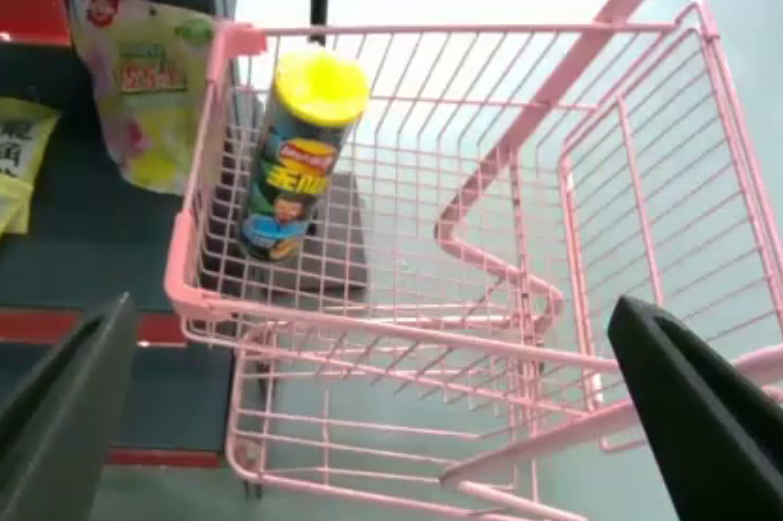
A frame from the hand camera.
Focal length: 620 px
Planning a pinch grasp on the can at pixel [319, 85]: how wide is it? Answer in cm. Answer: Roughly 6.2 cm.
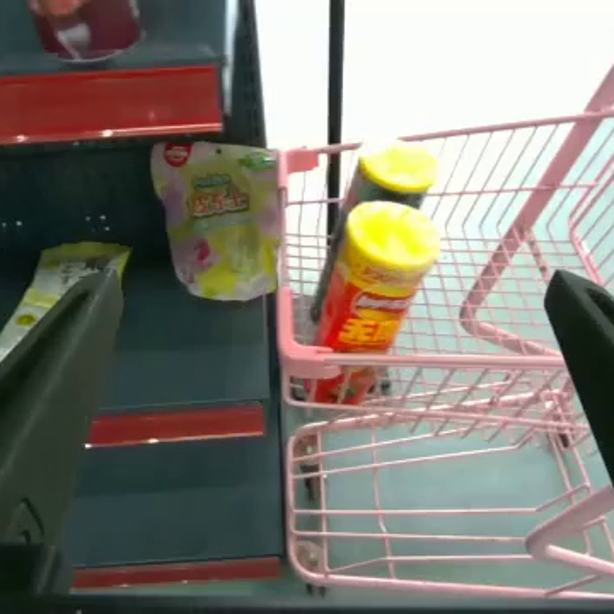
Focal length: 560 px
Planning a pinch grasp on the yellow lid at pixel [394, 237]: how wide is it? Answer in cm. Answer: Roughly 6.8 cm.
